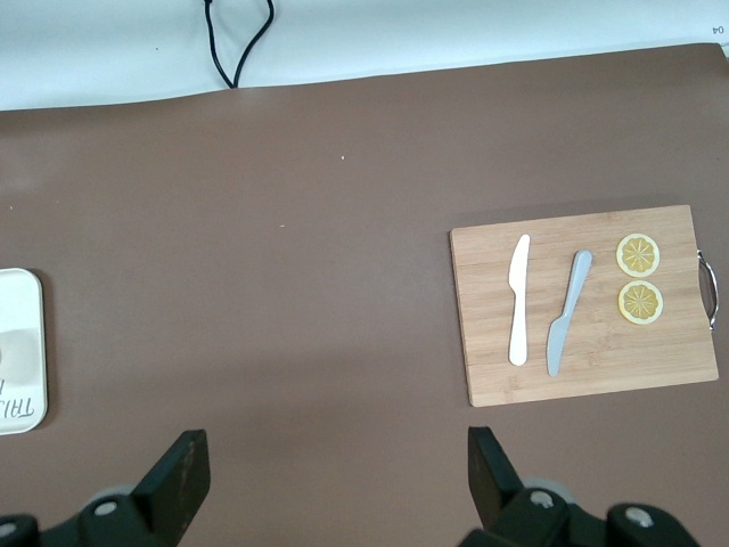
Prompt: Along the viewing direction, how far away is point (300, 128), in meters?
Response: 0.622

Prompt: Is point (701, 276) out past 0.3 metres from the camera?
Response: yes

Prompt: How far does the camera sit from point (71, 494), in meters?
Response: 0.581

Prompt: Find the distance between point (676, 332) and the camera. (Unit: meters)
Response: 0.580

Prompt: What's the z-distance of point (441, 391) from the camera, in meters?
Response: 0.589

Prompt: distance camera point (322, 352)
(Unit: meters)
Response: 0.595

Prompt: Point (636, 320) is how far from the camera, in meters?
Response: 0.580

